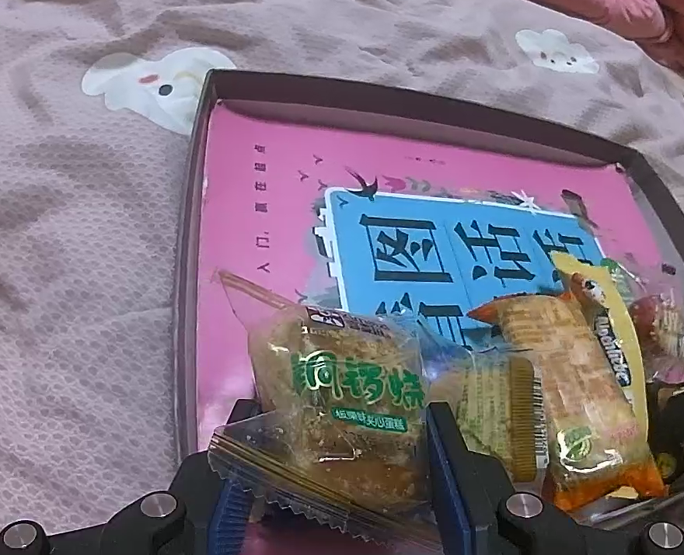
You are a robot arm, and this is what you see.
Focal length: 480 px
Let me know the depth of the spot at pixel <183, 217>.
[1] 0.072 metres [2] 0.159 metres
[2]
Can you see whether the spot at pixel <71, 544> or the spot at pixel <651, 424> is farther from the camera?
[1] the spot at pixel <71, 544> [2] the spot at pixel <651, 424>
[2]
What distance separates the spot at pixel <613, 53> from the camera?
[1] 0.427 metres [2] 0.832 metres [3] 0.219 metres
[1]
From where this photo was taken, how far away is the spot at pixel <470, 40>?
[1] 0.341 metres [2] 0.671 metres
[1]
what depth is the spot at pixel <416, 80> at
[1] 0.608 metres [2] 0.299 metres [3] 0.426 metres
[2]
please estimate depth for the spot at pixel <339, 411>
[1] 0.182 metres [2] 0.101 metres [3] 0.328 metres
[2]
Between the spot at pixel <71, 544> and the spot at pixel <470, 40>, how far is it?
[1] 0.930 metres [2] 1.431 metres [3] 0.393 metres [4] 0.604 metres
[3]
